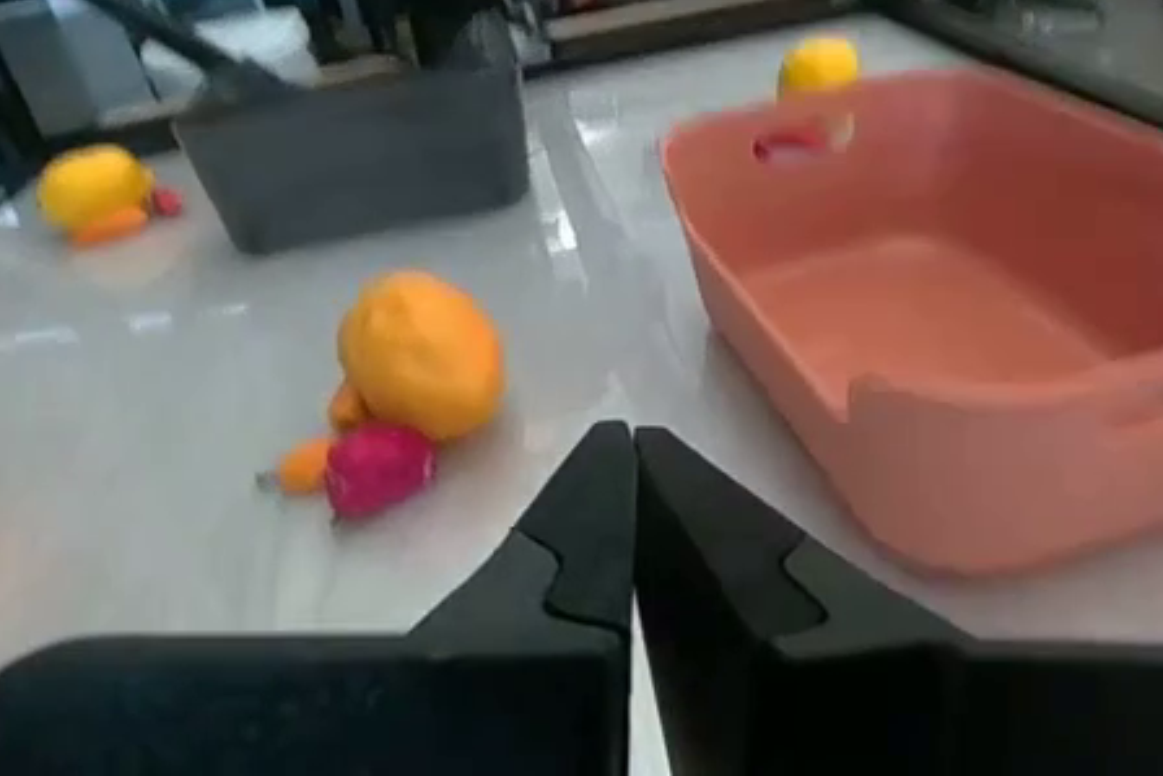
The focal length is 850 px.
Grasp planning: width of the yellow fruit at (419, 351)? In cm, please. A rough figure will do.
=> Approximately 7 cm
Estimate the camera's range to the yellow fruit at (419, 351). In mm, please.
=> Approximately 305 mm
